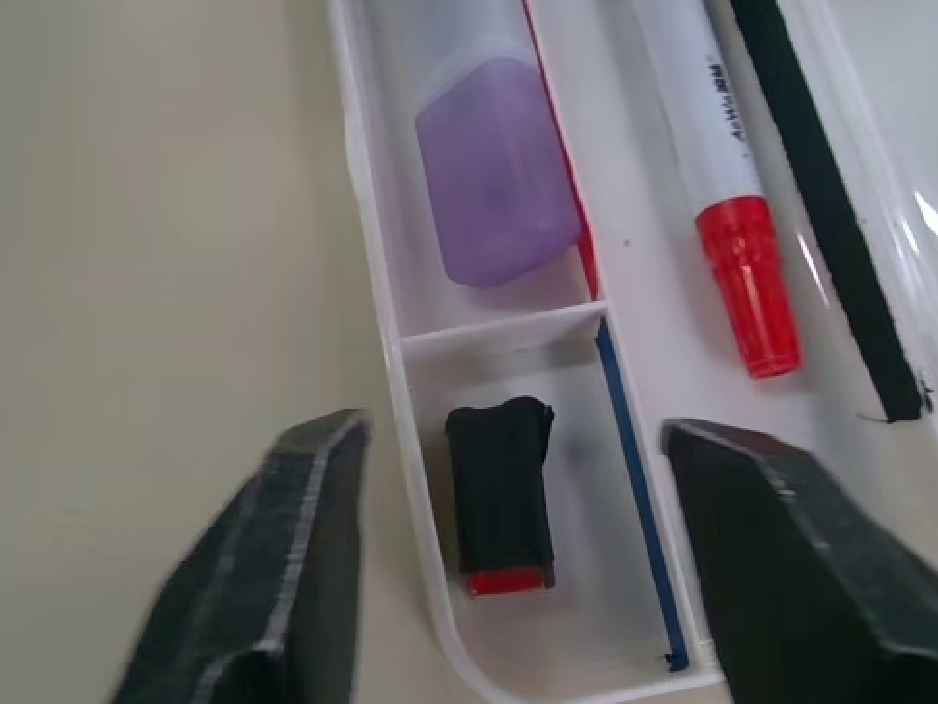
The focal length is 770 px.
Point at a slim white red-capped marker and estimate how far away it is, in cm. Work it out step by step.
Position in the image: (705, 122)
Opposite edges: (674, 139), (741, 119)
Size in the image = √((741 - 674)² + (139 - 119)²) = 70 px
Physical size ≈ 1.2 cm
Depth = focal length × physical size / size in the image = 770 × 1.2 / 70 = 13.2 cm
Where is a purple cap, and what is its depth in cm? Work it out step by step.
Position in the image: (473, 110)
Opposite edges: (469, 71), (520, 277)
Size in the image = √((520 - 469)² + (277 - 71)²) = 212 px
Physical size ≈ 3.9 cm
Depth = focal length × physical size / size in the image = 770 × 3.9 / 212 = 14.2 cm
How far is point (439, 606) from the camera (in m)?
0.127
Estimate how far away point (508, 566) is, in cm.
11.5
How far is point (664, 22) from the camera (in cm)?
15.3
